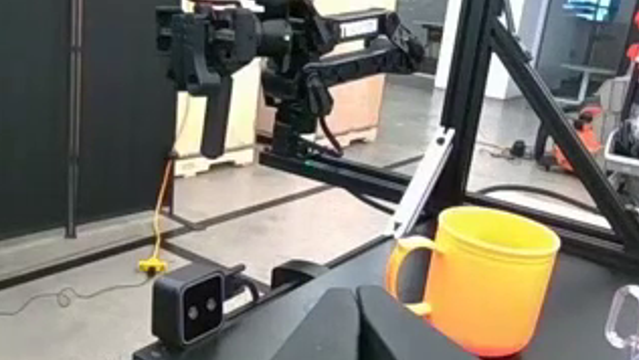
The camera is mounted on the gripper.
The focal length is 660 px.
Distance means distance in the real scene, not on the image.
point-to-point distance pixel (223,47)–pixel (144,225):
7.4 feet
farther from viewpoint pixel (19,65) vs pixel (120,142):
pixel (120,142)
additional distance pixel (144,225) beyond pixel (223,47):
7.0 feet
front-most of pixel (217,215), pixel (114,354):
pixel (114,354)
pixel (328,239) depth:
9.7 feet
